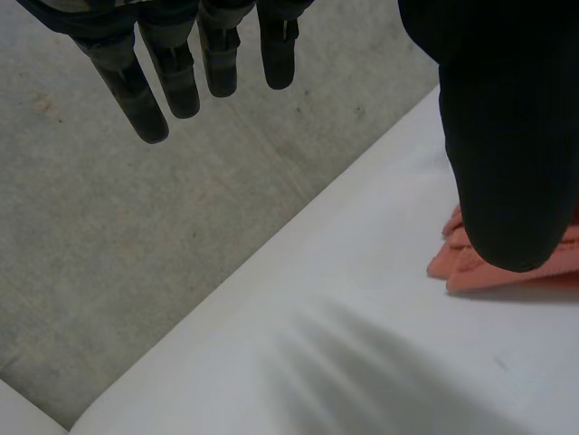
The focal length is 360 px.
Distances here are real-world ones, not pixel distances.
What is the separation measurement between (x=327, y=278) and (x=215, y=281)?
0.301m

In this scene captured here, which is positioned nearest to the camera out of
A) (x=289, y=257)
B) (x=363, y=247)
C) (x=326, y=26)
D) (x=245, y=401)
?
(x=245, y=401)

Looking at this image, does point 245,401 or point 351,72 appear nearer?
point 245,401

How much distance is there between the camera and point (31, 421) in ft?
1.690

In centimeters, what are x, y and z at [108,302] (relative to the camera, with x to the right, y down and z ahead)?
(-30.6, 13.7, 59.2)

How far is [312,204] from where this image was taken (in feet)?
2.237

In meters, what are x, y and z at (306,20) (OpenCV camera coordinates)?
(0.031, -0.395, 0.696)

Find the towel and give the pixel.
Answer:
[461,272]

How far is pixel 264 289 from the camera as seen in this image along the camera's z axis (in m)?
0.499

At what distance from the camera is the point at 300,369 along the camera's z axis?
30.6cm

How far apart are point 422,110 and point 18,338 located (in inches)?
32.78

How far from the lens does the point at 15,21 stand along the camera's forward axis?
0.532 metres

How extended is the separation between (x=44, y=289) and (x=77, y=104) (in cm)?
29.9

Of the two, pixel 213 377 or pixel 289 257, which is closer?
pixel 213 377

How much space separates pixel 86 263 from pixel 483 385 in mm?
584

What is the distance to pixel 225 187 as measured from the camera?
653 millimetres

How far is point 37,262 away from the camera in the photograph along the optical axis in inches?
21.79

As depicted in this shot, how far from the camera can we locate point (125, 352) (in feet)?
1.984
